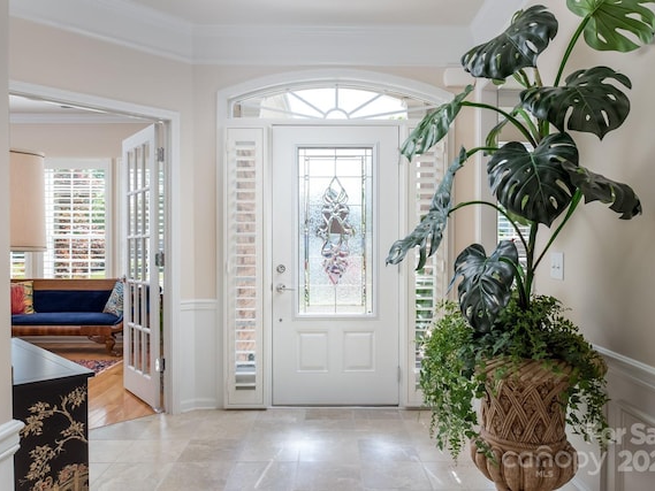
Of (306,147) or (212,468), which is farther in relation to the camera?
(306,147)

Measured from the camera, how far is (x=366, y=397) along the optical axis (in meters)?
3.46

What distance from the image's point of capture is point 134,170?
3684 mm

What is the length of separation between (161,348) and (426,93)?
2635 millimetres

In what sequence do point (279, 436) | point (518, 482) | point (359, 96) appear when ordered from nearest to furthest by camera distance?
point (518, 482) < point (279, 436) < point (359, 96)

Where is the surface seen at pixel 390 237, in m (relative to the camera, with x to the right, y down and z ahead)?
(0.46, -0.06, 3.43)

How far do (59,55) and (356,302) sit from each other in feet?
8.09

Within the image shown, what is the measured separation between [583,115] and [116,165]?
5353 mm

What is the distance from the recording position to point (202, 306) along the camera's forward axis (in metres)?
3.40

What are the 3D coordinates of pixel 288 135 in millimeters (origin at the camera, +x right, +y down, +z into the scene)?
(-281, -798, 3434)

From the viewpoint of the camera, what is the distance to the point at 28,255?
559 cm

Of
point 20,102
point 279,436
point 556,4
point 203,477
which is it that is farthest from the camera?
point 20,102

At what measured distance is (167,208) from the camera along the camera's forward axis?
3.31 meters

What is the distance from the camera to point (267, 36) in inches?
132

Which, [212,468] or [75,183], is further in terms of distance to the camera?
[75,183]

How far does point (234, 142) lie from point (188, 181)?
428mm

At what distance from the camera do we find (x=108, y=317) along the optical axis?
5.10 meters

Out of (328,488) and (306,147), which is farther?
(306,147)

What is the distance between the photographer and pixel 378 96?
3.51 meters

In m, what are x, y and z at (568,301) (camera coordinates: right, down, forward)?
(1.04, 0.24, 2.03)

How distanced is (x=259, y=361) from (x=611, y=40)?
2782mm

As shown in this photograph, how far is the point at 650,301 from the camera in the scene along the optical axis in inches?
58.6

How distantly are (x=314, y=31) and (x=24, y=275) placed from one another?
4.52 metres
